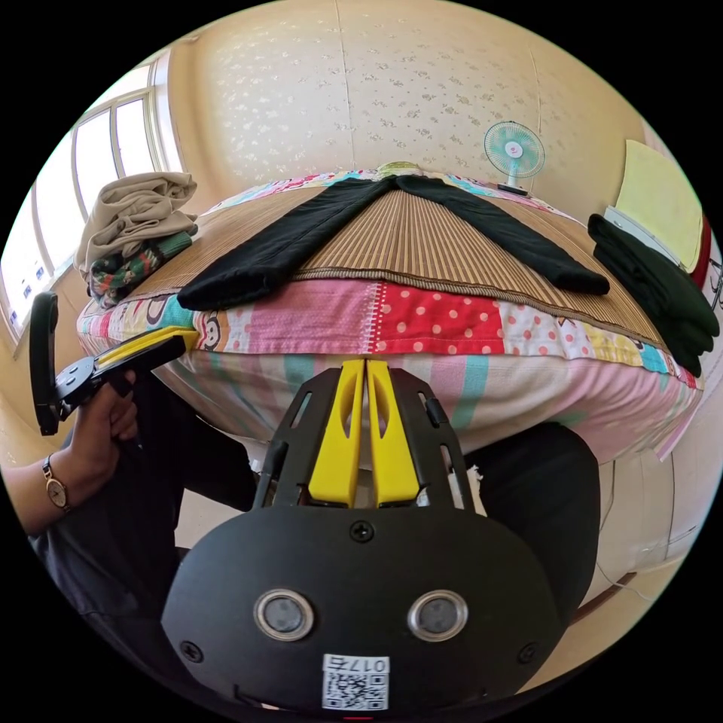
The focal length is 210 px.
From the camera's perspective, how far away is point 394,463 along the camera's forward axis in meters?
0.07

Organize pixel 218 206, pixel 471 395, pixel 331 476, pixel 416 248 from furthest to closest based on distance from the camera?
pixel 218 206 → pixel 416 248 → pixel 471 395 → pixel 331 476

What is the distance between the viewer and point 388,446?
73mm

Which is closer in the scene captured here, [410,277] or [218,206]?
[410,277]

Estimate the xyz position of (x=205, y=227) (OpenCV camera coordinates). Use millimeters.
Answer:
(-532, -487, 505)

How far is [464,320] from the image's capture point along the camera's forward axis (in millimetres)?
158

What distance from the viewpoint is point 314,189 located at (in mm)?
634

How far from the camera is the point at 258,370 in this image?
0.19 metres

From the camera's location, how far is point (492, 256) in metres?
0.22

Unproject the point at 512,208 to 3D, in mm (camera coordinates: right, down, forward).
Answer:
(461, -494, 435)

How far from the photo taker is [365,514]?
48mm

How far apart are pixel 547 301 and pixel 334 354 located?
221 mm

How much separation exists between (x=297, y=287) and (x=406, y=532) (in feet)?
0.63

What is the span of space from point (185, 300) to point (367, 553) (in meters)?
0.26

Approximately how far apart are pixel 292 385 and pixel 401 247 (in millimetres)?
192

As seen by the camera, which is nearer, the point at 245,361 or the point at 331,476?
the point at 331,476

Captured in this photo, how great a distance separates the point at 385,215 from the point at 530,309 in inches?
11.86

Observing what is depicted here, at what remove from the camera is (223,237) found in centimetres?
34.9

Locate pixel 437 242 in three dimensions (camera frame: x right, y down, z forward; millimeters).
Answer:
(99, -169, 240)

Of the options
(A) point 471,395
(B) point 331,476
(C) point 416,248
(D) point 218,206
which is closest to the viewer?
(B) point 331,476

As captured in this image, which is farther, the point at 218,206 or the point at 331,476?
the point at 218,206

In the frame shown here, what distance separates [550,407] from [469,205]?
1.535 feet

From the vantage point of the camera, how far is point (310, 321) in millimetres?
172
